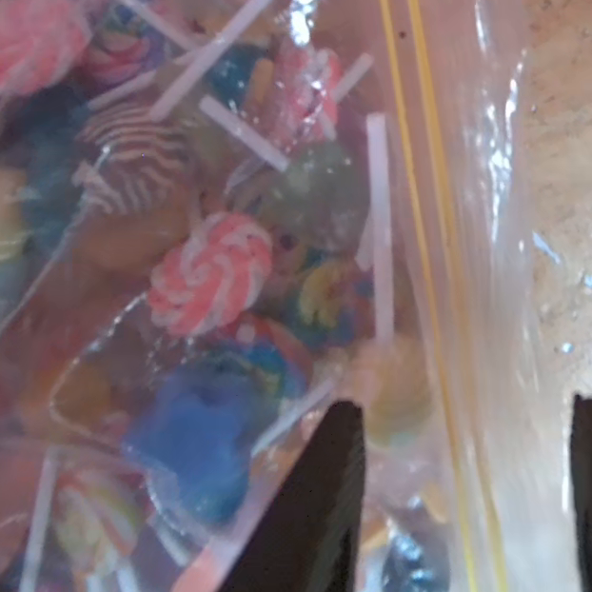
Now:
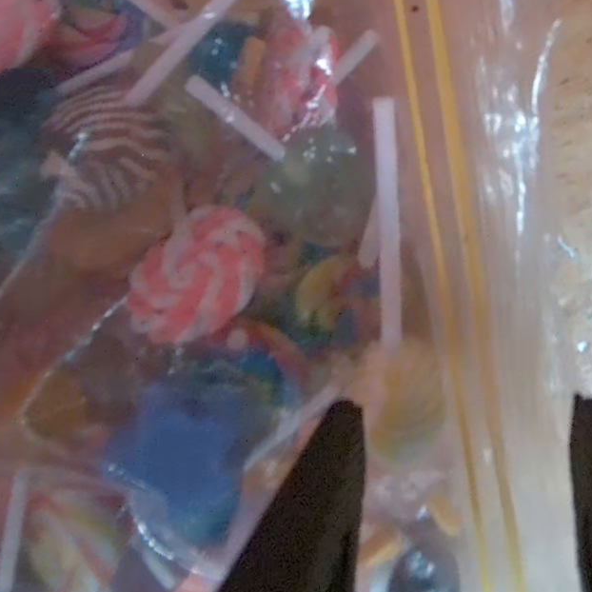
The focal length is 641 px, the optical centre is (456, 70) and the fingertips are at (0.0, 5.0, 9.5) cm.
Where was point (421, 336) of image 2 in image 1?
[410, 334]
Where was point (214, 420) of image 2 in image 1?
[224, 407]
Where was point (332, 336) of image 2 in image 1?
[331, 332]
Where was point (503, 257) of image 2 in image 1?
[480, 260]
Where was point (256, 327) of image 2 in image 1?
[263, 323]
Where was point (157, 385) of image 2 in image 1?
[172, 373]
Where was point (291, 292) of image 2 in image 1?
[295, 291]
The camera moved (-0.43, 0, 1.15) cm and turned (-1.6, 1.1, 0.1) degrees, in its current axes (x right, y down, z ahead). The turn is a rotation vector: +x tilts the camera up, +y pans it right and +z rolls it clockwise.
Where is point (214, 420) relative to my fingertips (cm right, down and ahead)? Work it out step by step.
Same point in image 1: (224, 407)
Lens distortion: small
With the camera's turn undone = (224, 407) rotated by (1.6, -1.1, -0.1) degrees = (214, 387)
Disparity in y = 387 - 420 = -33 px
Pixels from centre = 387 - 70 = 317 px
Depth = (focal length × move down - pixels from centre × move ahead) / disparity = (641 × 0 - 317 × 1.15) / (-33) = (0 - 364.55) / (-33) = -364.55 / (-33) = 11.0 cm
Right of the camera ≈ -4.2 cm
Down from the camera ≈ 5.6 cm
From the fingertips = (right, down, depth) - fingertips = (-4.2, 5.6, 11.0) - (0.0, 5.0, 9.5) = (-4.2, 0.6, 1.5) cm
If I closed now, would that point be between the fingertips? maybe
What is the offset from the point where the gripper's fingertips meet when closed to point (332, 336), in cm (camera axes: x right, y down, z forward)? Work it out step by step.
Same point in image 1: (331, 332)
Lens distortion: small
With the camera's turn undone = (331, 332) rotated by (1.6, -1.1, -0.1) degrees = (320, 313)
Disparity in y = 313 - 336 = -23 px
Pixels from centre = 313 - 70 = 243 px
Depth = (focal length × move down - pixels from centre × move ahead) / disparity = (641 × 0 - 243 × 1.15) / (-23) = (0 - 279.45) / (-23) = -279.45 / (-23) = 12.2 cm
Right of the camera ≈ -2.3 cm
Down from the camera ≈ 4.7 cm
From the fingertips = (right, down, depth) - fingertips = (-2.3, 4.7, 12.2) - (0.0, 5.0, 9.5) = (-2.3, -0.3, 2.7) cm
If I closed now, would that point be between the fingertips? no
